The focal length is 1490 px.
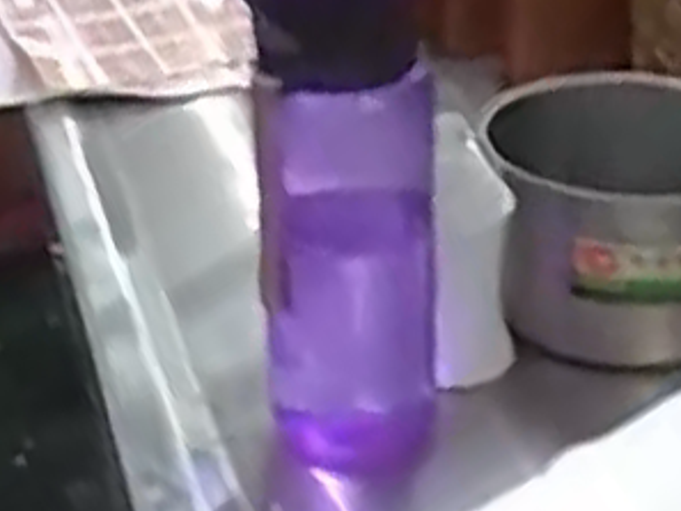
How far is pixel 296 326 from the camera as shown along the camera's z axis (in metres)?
0.610

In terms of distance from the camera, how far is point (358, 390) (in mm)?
629

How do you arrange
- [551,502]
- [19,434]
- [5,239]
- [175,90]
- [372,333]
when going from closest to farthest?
[551,502], [372,333], [175,90], [5,239], [19,434]

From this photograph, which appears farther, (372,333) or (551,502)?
(372,333)

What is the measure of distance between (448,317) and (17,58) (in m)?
0.437

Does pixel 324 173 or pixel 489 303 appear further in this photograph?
pixel 489 303

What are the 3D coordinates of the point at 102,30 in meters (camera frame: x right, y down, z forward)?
(-0.162, -0.152, 1.003)

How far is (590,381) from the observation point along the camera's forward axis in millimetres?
691

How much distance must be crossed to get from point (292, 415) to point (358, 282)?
0.075m

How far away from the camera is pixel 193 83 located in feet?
3.304

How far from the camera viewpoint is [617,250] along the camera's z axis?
65.4 cm

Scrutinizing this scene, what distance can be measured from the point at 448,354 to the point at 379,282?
79 mm

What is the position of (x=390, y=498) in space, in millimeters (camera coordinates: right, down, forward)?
(22, 105, 648)

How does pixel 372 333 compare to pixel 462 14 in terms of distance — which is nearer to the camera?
pixel 372 333

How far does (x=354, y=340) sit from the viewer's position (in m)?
0.616

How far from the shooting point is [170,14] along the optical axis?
1069mm

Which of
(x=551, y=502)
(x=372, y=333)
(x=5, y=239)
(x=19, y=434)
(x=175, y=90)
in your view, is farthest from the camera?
(x=19, y=434)

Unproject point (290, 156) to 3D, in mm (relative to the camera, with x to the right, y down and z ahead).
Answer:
(-18, -36, 542)

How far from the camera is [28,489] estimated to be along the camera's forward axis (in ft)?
5.680

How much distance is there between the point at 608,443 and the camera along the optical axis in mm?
544

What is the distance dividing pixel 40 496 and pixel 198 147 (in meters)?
0.812

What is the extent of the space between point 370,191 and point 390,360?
3.34 inches

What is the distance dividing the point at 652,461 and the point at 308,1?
0.678 ft
